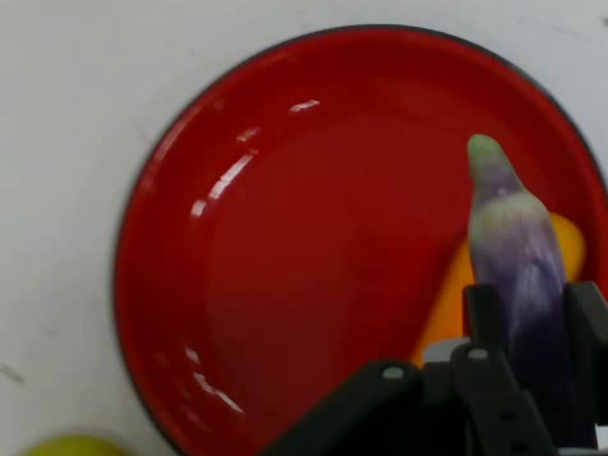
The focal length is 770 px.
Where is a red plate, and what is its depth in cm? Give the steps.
Position in the image: (295, 252)
Edge pixels: (116, 323), (566, 116)
Size in pixels = √((566 − 116)² + (323 − 116)²) = 495 px
Real size ≈ 22.7 cm
Distance from the camera = focal length × real size / size in pixels = 770 × 22.7 / 495 = 35.3 cm
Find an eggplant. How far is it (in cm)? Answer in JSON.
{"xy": [516, 263], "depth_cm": 19.0}
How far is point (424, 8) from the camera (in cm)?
41.0
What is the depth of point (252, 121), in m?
0.387
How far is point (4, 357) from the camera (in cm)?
37.4
